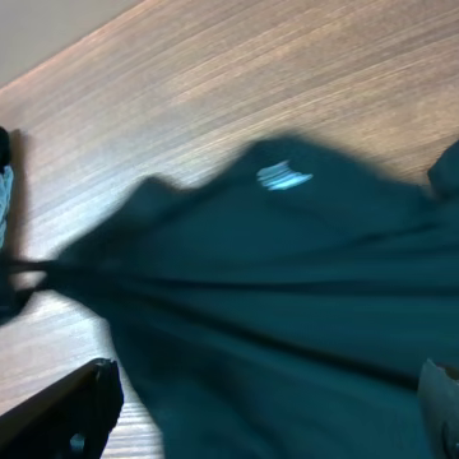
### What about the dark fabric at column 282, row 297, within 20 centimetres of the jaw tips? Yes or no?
no

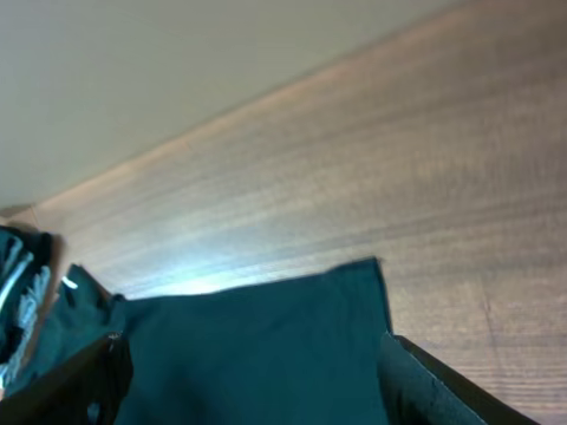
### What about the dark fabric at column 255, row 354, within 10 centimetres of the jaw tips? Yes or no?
no

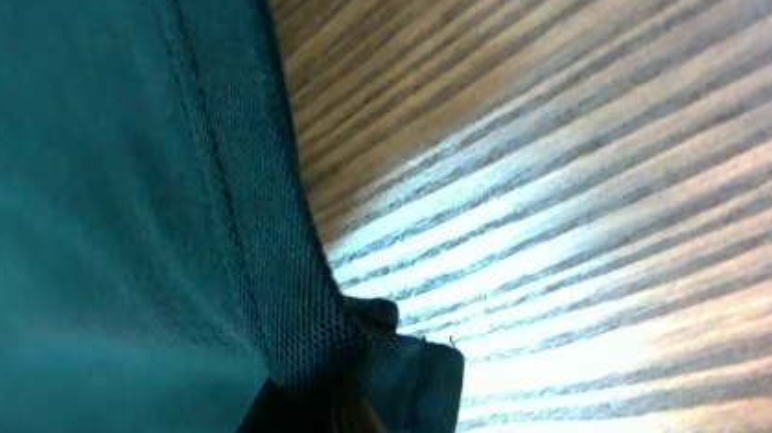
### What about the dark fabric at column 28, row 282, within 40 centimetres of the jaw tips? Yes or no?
yes

